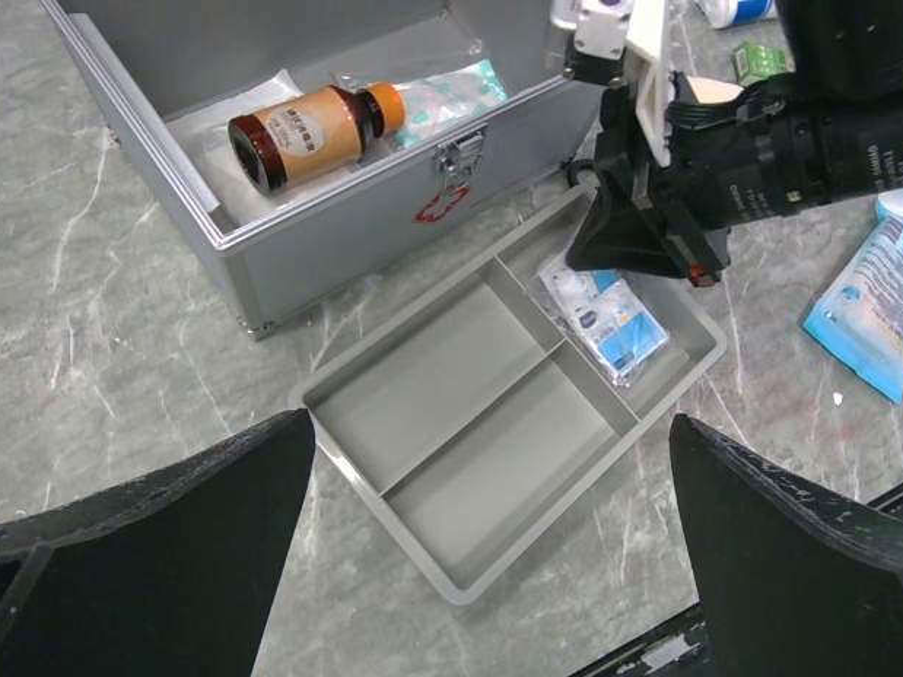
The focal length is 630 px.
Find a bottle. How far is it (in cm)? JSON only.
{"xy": [304, 137], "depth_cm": 34.8}
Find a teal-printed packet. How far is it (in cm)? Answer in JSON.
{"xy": [870, 317], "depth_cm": 47.3}
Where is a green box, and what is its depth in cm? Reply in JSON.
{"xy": [754, 62], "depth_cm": 51.5}
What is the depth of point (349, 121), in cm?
36.1
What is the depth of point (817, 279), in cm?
48.5
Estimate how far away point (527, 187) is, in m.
0.443
